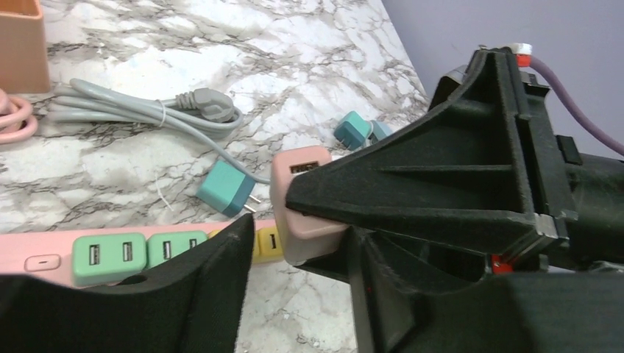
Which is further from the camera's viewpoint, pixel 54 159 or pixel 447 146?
pixel 54 159

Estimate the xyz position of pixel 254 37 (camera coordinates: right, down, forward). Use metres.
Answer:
(-0.086, -0.202, 0.449)

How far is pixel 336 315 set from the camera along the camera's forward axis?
0.365 meters

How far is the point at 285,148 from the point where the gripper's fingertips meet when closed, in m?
0.267

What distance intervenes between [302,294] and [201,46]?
0.319 meters

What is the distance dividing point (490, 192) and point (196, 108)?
28.7 cm

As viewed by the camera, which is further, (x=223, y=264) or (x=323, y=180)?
(x=323, y=180)

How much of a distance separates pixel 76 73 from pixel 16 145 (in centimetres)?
8.7

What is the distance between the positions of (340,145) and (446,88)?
0.255 meters

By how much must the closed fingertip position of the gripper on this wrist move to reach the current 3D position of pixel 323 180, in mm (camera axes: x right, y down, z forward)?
(11, -18, -26)

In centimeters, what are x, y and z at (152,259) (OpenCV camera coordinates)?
(-10.9, 5.3, 21.3)

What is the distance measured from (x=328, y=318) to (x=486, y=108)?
0.294 metres

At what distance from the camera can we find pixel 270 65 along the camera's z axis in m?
0.447

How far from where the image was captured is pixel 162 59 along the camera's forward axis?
0.354 m

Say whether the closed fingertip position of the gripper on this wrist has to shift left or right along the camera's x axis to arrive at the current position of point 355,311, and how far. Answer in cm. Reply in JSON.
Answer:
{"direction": "right", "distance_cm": 2.2}

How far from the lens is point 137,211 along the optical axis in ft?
0.935

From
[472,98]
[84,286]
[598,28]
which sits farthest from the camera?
[598,28]

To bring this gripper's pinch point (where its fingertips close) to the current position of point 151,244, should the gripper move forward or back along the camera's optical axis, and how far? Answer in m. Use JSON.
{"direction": "forward", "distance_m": 0.067}

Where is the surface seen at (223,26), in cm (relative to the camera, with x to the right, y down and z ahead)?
(-12.2, -20.6, 42.3)

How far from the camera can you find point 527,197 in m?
0.105

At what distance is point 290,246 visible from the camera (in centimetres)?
12.9

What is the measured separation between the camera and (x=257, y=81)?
16.62 inches

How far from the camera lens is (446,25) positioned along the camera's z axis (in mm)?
676

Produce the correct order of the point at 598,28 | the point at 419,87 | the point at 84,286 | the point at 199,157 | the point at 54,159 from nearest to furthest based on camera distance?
the point at 84,286 < the point at 54,159 < the point at 199,157 < the point at 598,28 < the point at 419,87

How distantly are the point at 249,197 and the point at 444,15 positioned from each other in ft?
1.971

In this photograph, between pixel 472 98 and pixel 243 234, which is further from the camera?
pixel 472 98

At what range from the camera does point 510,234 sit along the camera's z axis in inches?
4.07
